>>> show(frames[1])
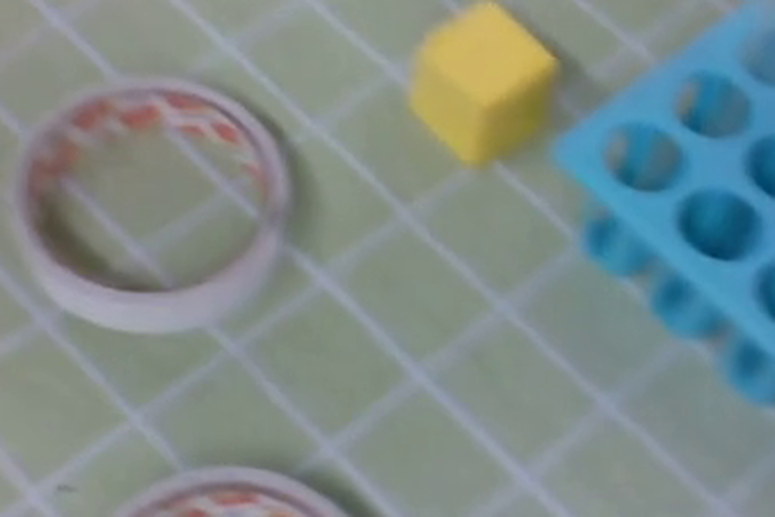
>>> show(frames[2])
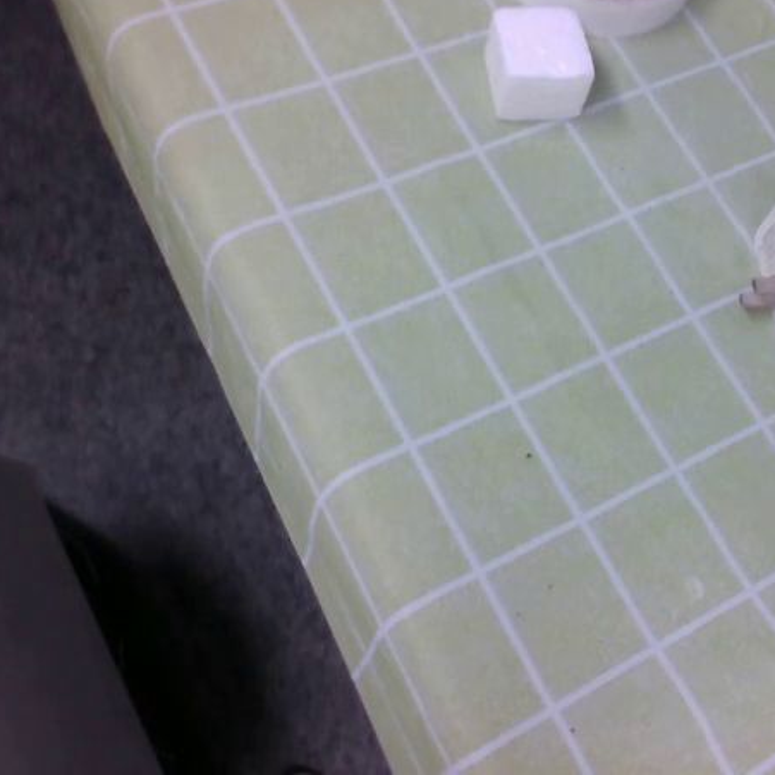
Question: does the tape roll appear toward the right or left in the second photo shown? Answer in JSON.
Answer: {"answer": "right"}

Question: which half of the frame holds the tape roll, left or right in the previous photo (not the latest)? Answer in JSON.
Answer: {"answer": "left"}

